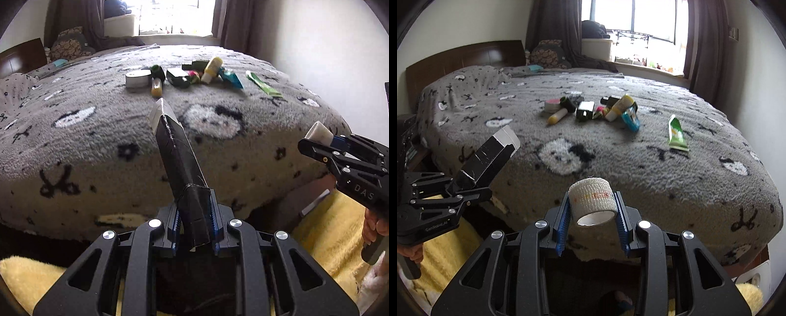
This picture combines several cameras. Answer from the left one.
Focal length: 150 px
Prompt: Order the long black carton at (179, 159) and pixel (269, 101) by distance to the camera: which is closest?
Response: long black carton at (179, 159)

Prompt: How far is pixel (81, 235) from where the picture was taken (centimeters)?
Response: 21.2

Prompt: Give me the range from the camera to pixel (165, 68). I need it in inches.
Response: 16.9

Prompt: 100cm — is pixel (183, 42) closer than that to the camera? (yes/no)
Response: no

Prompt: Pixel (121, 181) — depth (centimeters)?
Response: 17.6

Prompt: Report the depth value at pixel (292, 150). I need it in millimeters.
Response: 244

